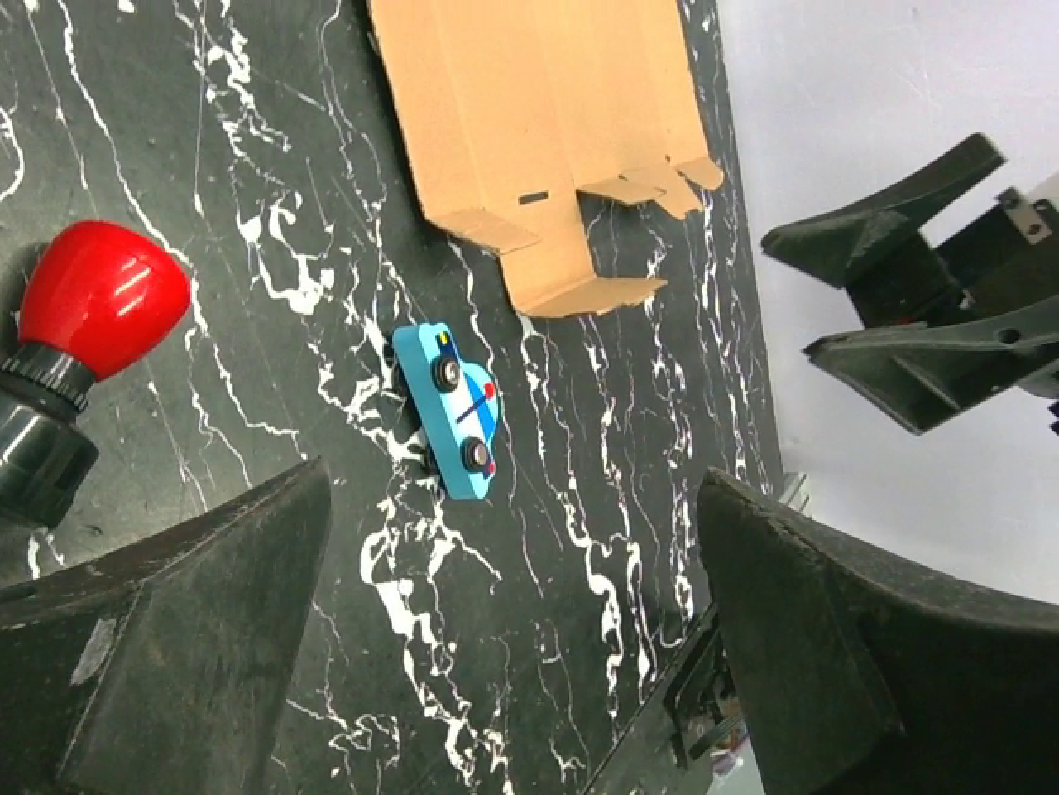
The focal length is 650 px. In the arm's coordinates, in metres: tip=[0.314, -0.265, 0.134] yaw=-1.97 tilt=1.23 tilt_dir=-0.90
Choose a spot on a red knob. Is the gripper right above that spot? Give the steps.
Red knob: pixel (108, 293)
Spot straight below the gripper: (234, 477)
Offset right in the image ≈ -0.055 m
Offset up in the image ≈ 0.047 m
Image right, in the arm's axes = (cos(yaw), sin(yaw)) = (cos(-1.97), sin(-1.97)) = (-0.389, -0.921)
Image up, in the arm's axes = (-sin(yaw), cos(yaw)) = (0.921, -0.389)
Move = offset right · image right + offset up · image up = -0.055 · (-0.389, -0.921) + 0.047 · (0.921, -0.389) = (0.065, 0.032) m
New position = tip + move = (0.314, -0.265) + (0.065, 0.032) = (0.379, -0.233) m
Length of the move = √(0.065² + 0.032²) = 0.072 m
Lined up (within 0.02 m)? 0.072 ≥ 0.02, so no
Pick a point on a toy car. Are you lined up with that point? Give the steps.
Toy car: pixel (454, 390)
Spot straight below the gripper: (234, 477)
Offset right in the image ≈ 0.080 m
Offset up in the image ≈ 0.036 m
Image right, in the arm's axes = (cos(yaw), sin(yaw)) = (cos(-1.97), sin(-1.97)) = (-0.389, -0.921)
Image up, in the arm's axes = (-sin(yaw), cos(yaw)) = (0.921, -0.389)
Move = offset right · image right + offset up · image up = 0.080 · (-0.389, -0.921) + 0.036 · (0.921, -0.389) = (0.002, -0.088) m
New position = tip + move = (0.314, -0.265) + (0.002, -0.088) = (0.316, -0.353) m
Length of the move = √(0.002² + (-0.088)²) = 0.088 m
Lined up (within 0.02 m)? 0.088 ≥ 0.02, so no
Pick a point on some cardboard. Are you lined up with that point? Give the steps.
Cardboard: pixel (535, 103)
Spot straight below the gripper: (234, 477)
Offset right in the image ≈ 0.163 m
Offset up in the image ≈ 0.210 m
Image right, in the arm's axes = (cos(yaw), sin(yaw)) = (cos(-1.97), sin(-1.97)) = (-0.389, -0.921)
Image up, in the arm's axes = (-sin(yaw), cos(yaw)) = (0.921, -0.389)
Move = offset right · image right + offset up · image up = 0.163 · (-0.389, -0.921) + 0.210 · (0.921, -0.389) = (0.130, -0.232) m
New position = tip + move = (0.314, -0.265) + (0.130, -0.232) = (0.444, -0.497) m
Length of the move = √(0.130² + (-0.232)²) = 0.266 m
Lined up (within 0.02 m)? 0.266 ≥ 0.02, so no
